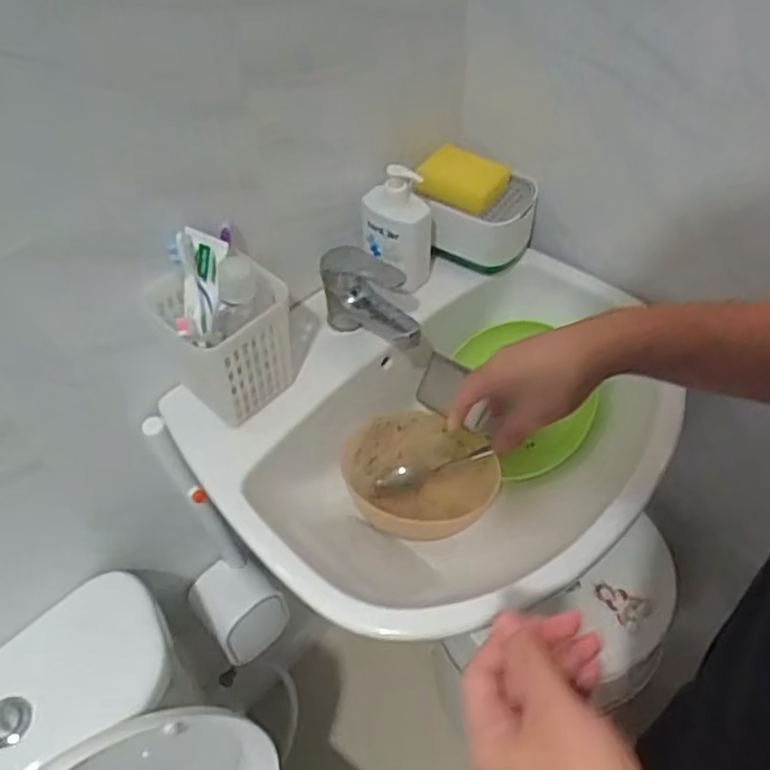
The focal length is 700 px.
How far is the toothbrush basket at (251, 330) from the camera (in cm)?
66.2
